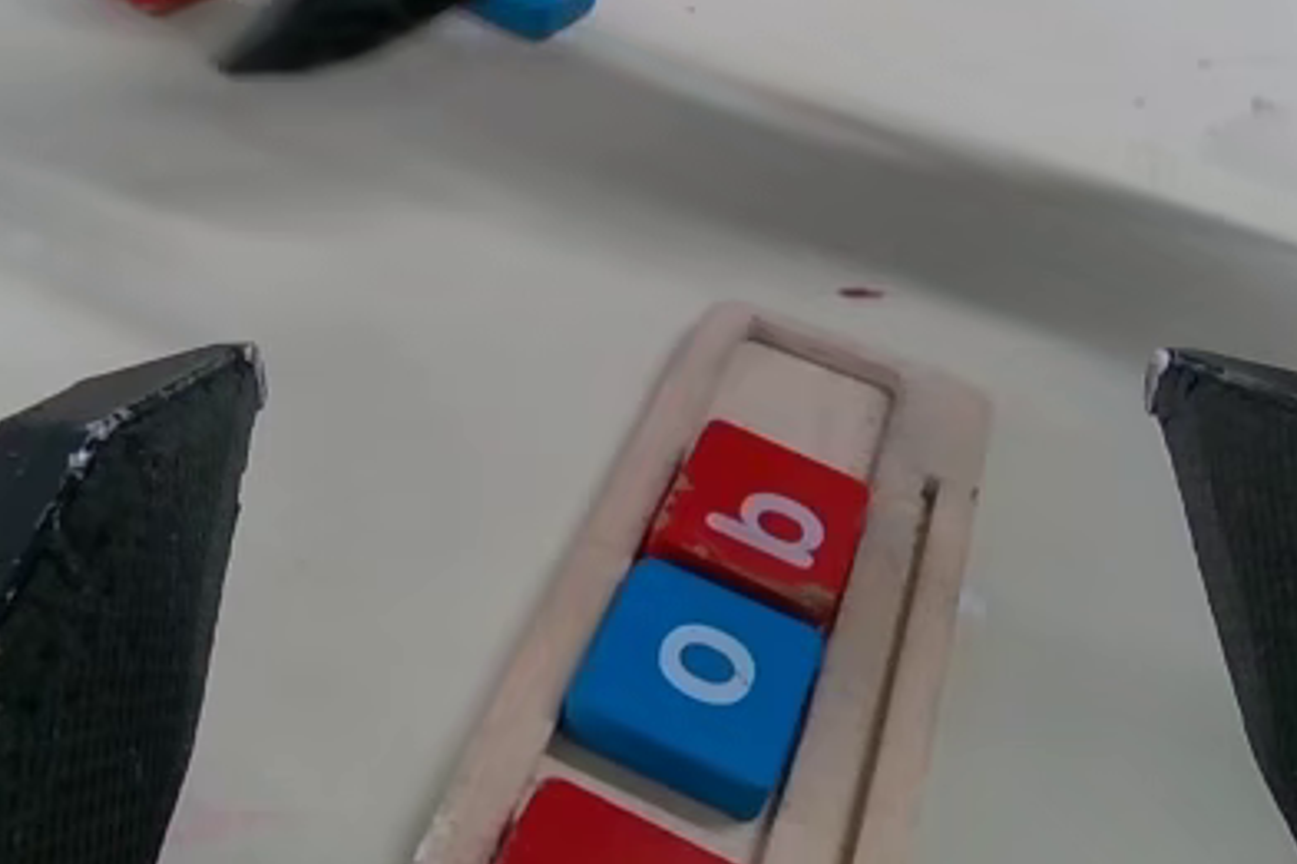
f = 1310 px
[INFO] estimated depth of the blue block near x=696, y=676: 197 mm
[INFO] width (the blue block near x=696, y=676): 33 mm
